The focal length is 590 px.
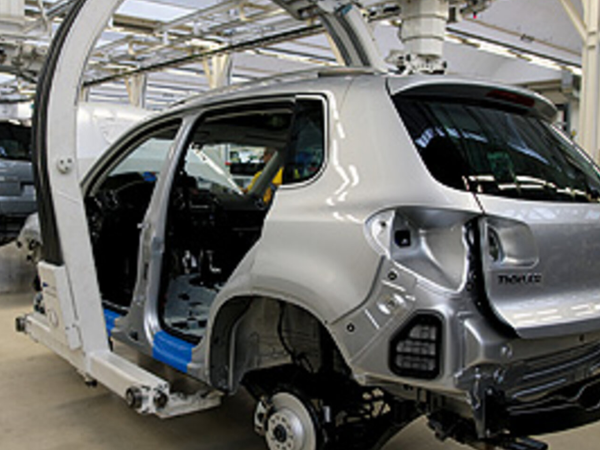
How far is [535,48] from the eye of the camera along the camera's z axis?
1816 centimetres

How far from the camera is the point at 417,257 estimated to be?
68.1 inches

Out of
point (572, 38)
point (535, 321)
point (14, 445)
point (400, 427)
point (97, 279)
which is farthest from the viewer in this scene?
point (572, 38)

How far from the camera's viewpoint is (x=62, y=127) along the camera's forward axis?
2.58m

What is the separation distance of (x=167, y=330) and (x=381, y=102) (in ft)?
4.80

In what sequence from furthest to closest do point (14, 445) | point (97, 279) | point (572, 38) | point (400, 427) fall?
point (572, 38) → point (97, 279) → point (14, 445) → point (400, 427)

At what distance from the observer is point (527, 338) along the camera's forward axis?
1768mm

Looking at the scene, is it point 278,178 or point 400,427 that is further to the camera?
point 278,178

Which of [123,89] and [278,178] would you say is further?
[123,89]

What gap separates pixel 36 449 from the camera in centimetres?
261

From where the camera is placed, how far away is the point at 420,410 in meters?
1.95

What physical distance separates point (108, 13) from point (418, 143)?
1.62 meters

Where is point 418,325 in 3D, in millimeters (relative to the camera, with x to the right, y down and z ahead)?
(325, 278, 1691)

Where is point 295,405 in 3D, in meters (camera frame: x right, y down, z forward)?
(-0.02, 0.61, 2.04)

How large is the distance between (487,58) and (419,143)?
71.5 ft

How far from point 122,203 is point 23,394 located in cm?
121

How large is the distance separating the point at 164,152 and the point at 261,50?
10.5 m

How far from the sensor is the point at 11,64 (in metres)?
6.06

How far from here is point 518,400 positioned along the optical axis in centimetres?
180

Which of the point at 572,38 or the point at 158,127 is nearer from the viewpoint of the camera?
the point at 158,127

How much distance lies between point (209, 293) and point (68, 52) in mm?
1496

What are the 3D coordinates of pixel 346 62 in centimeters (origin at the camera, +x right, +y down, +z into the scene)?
(31, -110, 397)

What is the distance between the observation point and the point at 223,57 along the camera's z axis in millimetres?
15206
